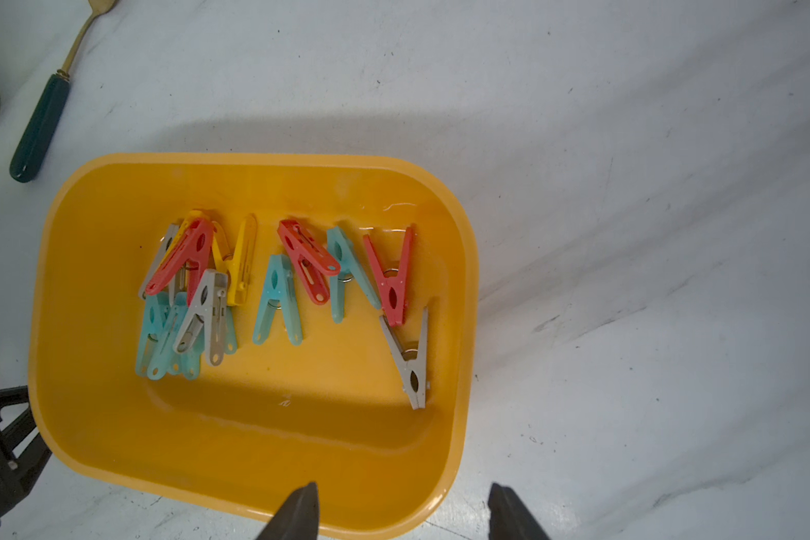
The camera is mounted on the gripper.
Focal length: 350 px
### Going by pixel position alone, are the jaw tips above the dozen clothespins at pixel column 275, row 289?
no

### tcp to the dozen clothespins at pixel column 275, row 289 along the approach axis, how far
14.2 cm

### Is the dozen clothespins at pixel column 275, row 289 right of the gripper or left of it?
left

